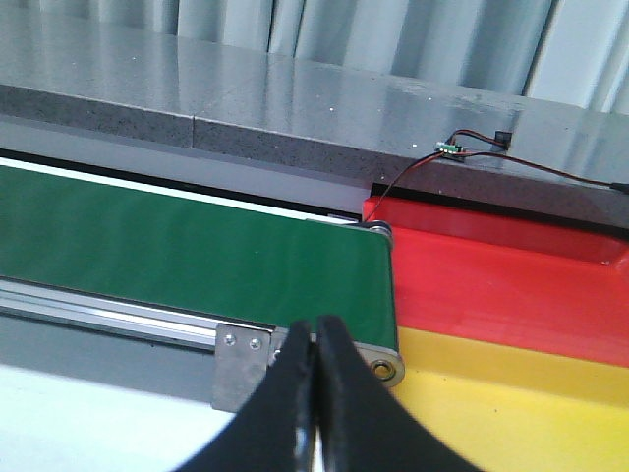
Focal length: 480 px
600 mm — is the spot at (x=103, y=302) closer than that to the camera? (Y/N)
=> Y
Looking at this photo, what's the depth of the spot at (x=506, y=182)? (Unit: millimetres)
=> 547 mm
Does the spot at (x=207, y=269) lie beyond 170 mm of the camera? (Y/N)
=> Y
What's the depth of the spot at (x=103, y=457) in this frame? (Unit: millimetres)
=> 278 mm
Depth estimate for the spot at (x=378, y=161), please. (Unit: millimetres)
=> 556 mm
Which is closer to the camera if you compare the spot at (x=75, y=150) and the spot at (x=542, y=89)?
=> the spot at (x=75, y=150)
What's the distance between the spot at (x=542, y=89) and the spot at (x=506, y=182)? (Unit: millimetres)
=> 651 mm
